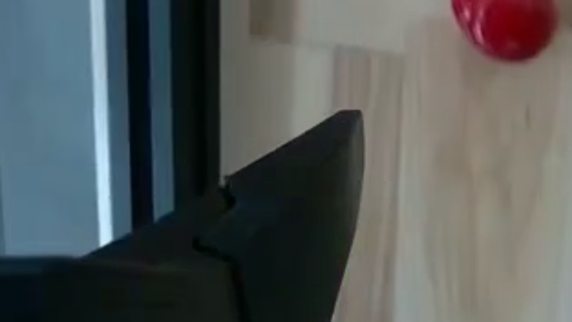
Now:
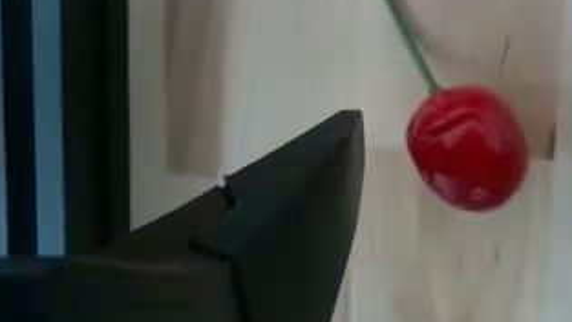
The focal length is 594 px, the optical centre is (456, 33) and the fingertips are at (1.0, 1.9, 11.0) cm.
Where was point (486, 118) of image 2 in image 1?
out of view
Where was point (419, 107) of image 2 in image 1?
out of view
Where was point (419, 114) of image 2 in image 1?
out of view
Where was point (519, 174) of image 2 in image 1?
[549, 32]
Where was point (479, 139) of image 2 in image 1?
[514, 0]
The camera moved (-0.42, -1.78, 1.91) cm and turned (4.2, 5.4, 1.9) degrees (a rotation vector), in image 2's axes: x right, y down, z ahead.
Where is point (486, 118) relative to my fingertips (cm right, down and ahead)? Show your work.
Match in image 1: out of view, so can't triangulate
Depth ≈ 11.2 cm
Right of the camera = (x − centre x) × depth ÷ focal length = (486 − 456) × 11.2 ÷ 594 = 0.6 cm
Down from the camera = (y − centre y) × depth ÷ focal length = (118 − 33) × 11.2 ÷ 594 = 1.6 cm
Offset = (right, down, depth) − fingertips = (0.6, 1.6, 11.2) − (1.0, 1.9, 11.0) = (-0.4, -0.3, 0.2) cm
Would the fingertips close on that exact spot? yes
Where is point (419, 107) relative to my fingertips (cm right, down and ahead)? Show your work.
Match in image 1: out of view, so can't triangulate
Depth ≈ 11.9 cm
Right of the camera = (x − centre x) × depth ÷ focal length = (419 − 456) × 11.9 ÷ 594 = -0.7 cm
Down from the camera = (y − centre y) × depth ÷ focal length = (107 − 33) × 11.9 ÷ 594 = 1.5 cm
Offset = (right, down, depth) − fingertips = (-0.7, 1.5, 11.9) − (1.0, 1.9, 11.0) = (-1.7, -0.4, 0.9) cm
Would the fingertips close on that exact spot? maybe
